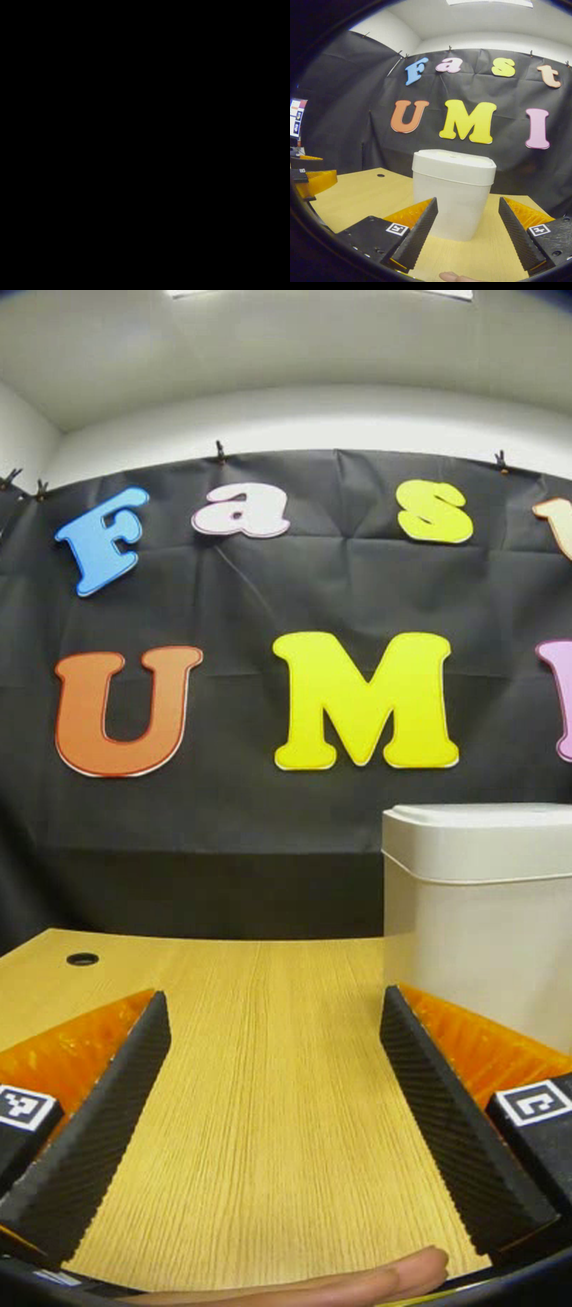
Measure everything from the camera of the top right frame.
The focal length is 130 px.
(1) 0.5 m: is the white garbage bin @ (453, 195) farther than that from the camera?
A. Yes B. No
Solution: B.
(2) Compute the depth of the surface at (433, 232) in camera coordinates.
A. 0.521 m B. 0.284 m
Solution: B.
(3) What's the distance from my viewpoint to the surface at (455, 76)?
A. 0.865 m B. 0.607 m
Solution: A.
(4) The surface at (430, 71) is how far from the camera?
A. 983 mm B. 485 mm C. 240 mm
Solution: A.
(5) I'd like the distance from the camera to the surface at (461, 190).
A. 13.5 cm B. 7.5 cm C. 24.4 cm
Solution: C.
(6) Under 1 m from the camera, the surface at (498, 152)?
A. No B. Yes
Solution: B.
